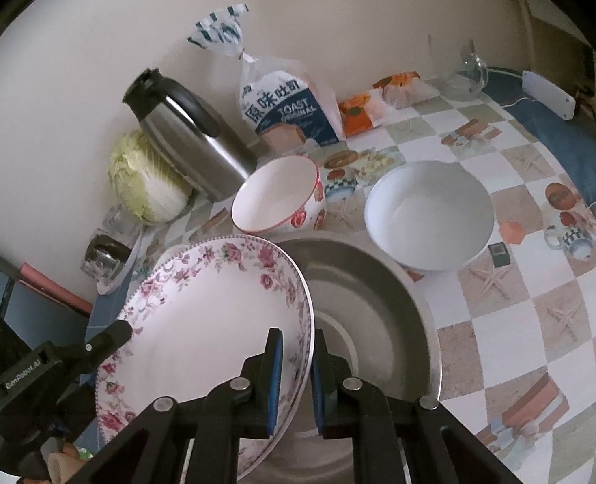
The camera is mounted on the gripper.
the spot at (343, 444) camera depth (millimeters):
128
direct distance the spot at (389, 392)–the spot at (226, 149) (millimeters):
411
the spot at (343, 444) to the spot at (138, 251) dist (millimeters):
592
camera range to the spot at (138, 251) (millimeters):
523
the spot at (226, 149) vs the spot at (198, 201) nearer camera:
spot at (226, 149)
